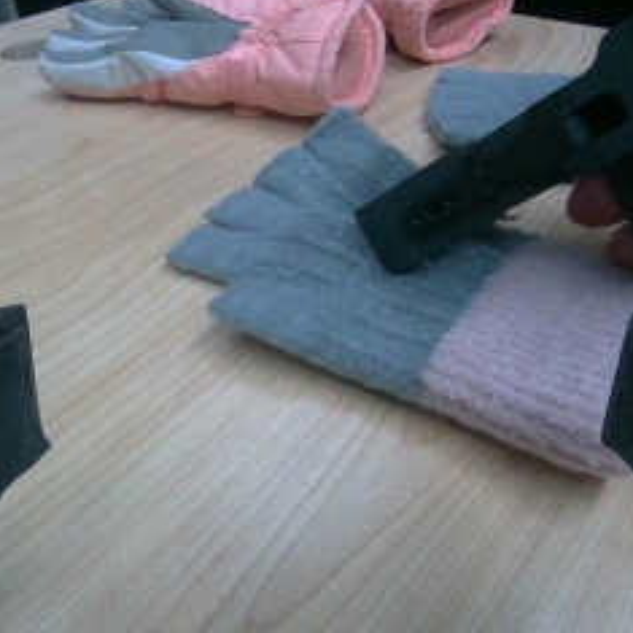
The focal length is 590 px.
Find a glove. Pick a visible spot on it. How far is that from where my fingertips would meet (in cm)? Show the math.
Where the fingertips would meet: at (316, 349), depth ≈ 11.4 cm
Glove: at (259, 47), depth ≈ 28.7 cm
Ahead = object depth − fingertip depth = 28.7 − 11.4 = 17.3 cm
Right of the fingertips ≈ -1.3 cm
Down from the fingertips ≈ -13.7 cm
Distance = √(ahead² + right² + down²) = √(17.3² + (-1.3)² + (-13.7)²) = 22.1 cm
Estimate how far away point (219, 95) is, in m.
0.304
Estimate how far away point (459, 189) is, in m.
0.160
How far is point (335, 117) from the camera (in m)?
0.231
